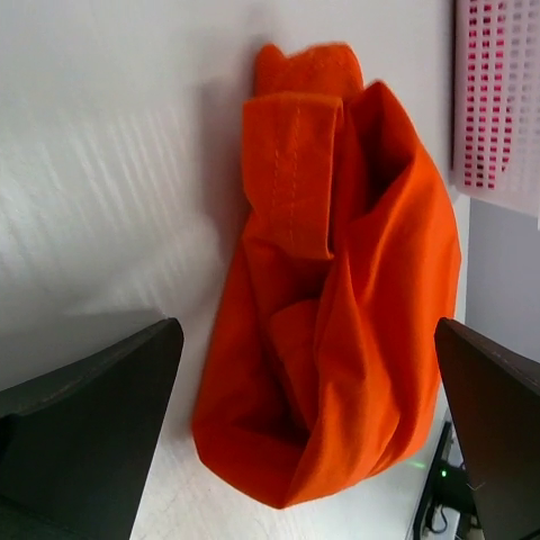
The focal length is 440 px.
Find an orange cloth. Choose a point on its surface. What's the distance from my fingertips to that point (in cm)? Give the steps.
Where the fingertips would meet: pixel (290, 327), depth ≈ 14.9 cm
Orange cloth: pixel (321, 379), depth ≈ 15.6 cm
Forward = object depth − fingertip depth = 15.6 − 14.9 = 0.7 cm
Right of the fingertips ≈ 1.1 cm
Down from the fingertips ≈ 1.9 cm
Distance = √(forward² + right² + down²) = √(0.7² + 1.1² + 1.9²) = 2.3 cm
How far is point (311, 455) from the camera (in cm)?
15.0
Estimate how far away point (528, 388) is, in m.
0.085
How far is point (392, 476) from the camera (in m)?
0.464
